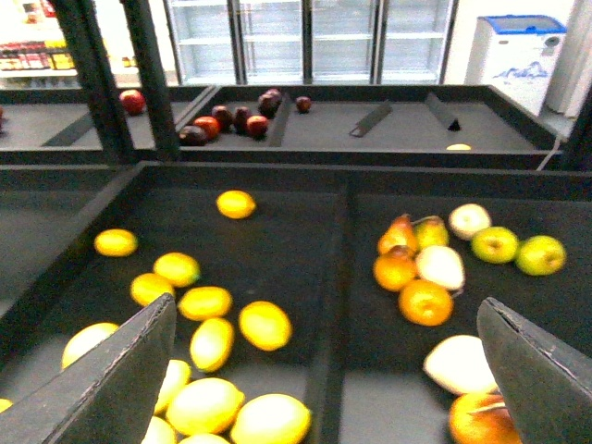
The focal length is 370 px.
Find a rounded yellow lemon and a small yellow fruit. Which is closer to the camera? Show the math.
Rounded yellow lemon: pixel (264, 323), depth: about 55.3 cm
Small yellow fruit: pixel (149, 286), depth: about 64.3 cm
Depths: 55.3 < 64.3
Answer: rounded yellow lemon
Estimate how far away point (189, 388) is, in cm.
46.1
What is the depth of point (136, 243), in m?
0.80
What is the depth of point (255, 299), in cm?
66.3
